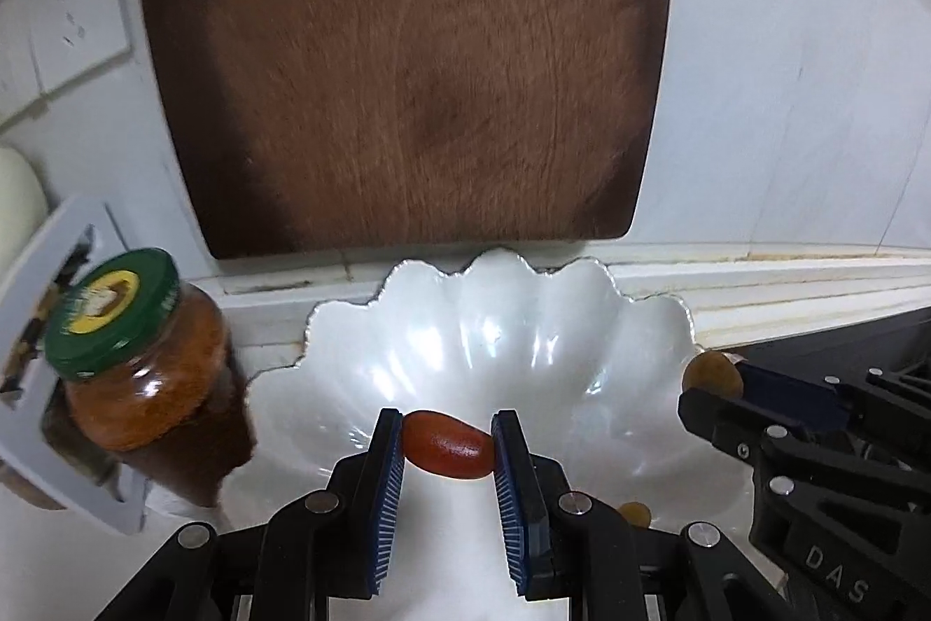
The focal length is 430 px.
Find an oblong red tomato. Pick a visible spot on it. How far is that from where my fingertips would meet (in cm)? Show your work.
Where the fingertips would meet: pixel (446, 424), depth ≈ 13.1 cm
Oblong red tomato: pixel (438, 442), depth ≈ 11.2 cm
Forward = object depth - fingertip depth = 11.2 - 13.1 = -1.9 cm
Right of the fingertips ≈ -0.2 cm
Down from the fingertips ≈ 0.0 cm
Straight-line distance = √(forward² + right² + down²) = √((-1.9)² + (-0.2)² + 0.0²) = 1.9 cm
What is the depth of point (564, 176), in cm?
22.3
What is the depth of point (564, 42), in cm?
17.2
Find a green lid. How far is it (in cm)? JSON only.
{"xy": [115, 312], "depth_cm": 14.7}
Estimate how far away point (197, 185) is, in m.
0.210
